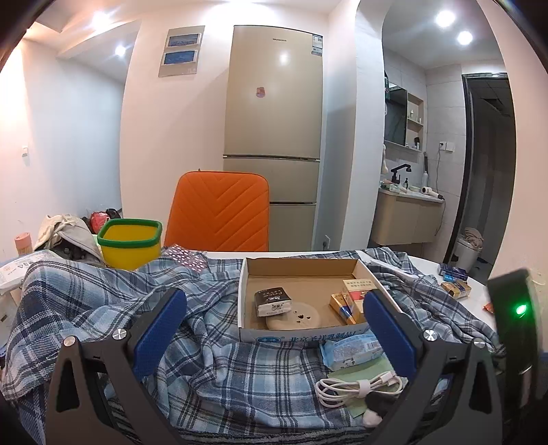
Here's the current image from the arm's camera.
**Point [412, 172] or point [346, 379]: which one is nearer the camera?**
point [346, 379]

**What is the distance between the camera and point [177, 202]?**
about 69.3 cm

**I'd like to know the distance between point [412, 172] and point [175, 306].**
about 231.1 cm

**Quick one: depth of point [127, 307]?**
about 14.6 cm

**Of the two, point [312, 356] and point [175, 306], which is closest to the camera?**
point [175, 306]

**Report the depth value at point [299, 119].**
about 100.3 cm

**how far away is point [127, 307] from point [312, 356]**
about 22.4 cm

